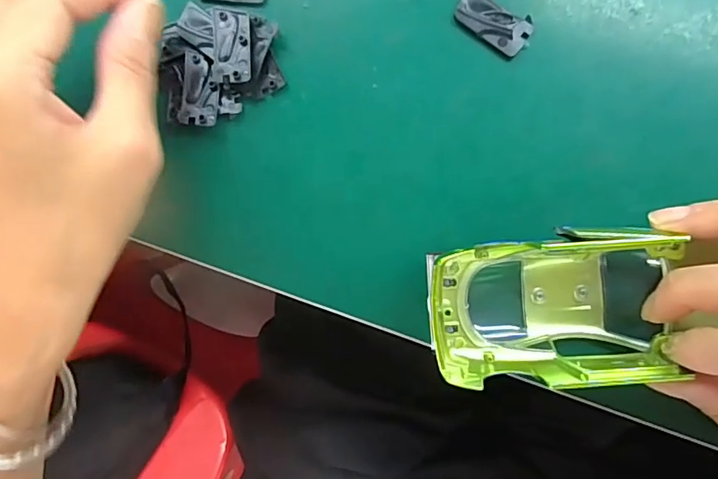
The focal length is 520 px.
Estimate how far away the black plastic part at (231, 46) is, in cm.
22.9
